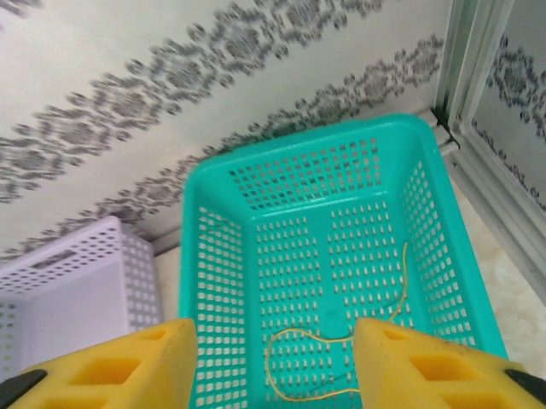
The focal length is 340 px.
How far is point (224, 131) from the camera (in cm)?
37.9
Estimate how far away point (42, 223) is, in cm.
40.9
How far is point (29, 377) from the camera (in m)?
0.063
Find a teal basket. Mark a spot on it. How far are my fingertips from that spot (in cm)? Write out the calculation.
Where the fingertips would meet: at (275, 334), depth: about 9.3 cm
Teal basket: at (213, 256), depth: about 37.1 cm
Ahead = object depth - fingertip depth = 37.1 - 9.3 = 27.8 cm
Right of the fingertips: about -6.6 cm
Down from the fingertips: about 1.8 cm
Distance = sqrt(ahead^2 + right^2 + down^2) = sqrt(27.8^2 + (-6.6)^2 + 1.8^2) = 28.6 cm
